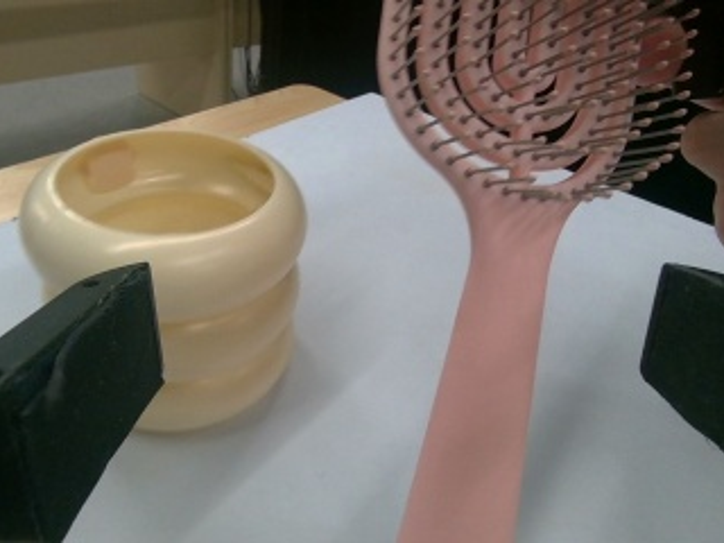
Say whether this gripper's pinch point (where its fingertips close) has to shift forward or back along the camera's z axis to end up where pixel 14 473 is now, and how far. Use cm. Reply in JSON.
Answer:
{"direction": "back", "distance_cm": 5.5}

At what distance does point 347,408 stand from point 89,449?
17.3cm

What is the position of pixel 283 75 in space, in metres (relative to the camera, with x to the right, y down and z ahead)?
(-0.218, -0.544, 1.356)

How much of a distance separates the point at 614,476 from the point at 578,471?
1.8 centimetres

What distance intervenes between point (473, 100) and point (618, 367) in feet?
0.720

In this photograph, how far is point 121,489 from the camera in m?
0.188

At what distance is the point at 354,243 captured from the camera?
34.0 centimetres

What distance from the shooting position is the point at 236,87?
168.0 centimetres

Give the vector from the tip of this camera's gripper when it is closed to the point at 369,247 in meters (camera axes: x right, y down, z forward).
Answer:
(-0.002, -0.018, 0.228)

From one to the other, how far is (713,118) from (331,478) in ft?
0.622

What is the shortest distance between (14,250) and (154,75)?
1937mm

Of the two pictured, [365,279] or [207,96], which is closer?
[365,279]

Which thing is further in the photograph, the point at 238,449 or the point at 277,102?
the point at 277,102

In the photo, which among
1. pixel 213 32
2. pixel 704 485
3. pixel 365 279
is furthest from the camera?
pixel 213 32

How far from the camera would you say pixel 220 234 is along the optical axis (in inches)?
6.38

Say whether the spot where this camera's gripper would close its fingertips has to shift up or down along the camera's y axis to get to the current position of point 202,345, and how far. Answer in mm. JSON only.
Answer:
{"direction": "down", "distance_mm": 25}

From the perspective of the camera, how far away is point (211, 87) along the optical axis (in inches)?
66.96

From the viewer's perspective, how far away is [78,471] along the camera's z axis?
66mm

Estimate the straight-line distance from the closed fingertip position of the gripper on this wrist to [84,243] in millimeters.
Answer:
103

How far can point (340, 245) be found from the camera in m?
0.336

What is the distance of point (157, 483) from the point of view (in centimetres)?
19.2

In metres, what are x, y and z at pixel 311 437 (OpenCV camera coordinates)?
(-0.023, 0.075, 0.219)

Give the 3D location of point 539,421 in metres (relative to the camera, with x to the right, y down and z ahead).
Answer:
(0.089, 0.076, 0.249)

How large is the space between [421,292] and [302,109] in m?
0.325

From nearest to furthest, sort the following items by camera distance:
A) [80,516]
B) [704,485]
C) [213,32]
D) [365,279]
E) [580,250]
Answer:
[80,516], [704,485], [365,279], [580,250], [213,32]

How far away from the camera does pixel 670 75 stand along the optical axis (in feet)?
0.464

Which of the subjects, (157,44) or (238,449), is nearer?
(238,449)
